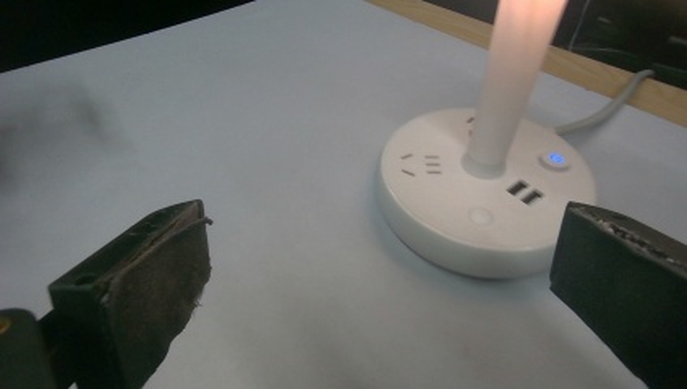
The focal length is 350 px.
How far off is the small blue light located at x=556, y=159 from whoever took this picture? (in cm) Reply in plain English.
Looks like 19.6 cm.

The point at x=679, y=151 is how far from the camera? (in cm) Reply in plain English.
The camera is 24.0 cm from the point at x=679, y=151.

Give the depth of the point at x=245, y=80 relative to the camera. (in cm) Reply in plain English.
Close to 33.0 cm.

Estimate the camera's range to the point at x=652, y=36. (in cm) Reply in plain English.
136.6 cm from the camera.

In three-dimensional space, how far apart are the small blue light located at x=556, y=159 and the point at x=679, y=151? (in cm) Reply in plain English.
Roughly 12.0 cm in a straight line.

